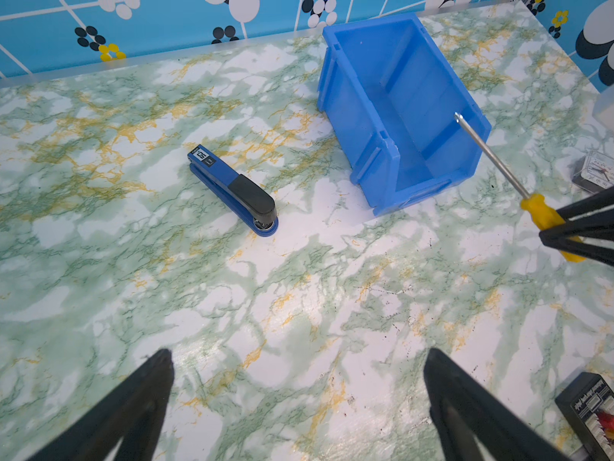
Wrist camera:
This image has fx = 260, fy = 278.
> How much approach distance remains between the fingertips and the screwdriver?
0.133m
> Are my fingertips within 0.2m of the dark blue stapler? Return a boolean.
false
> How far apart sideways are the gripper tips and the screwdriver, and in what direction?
right by 0.218m
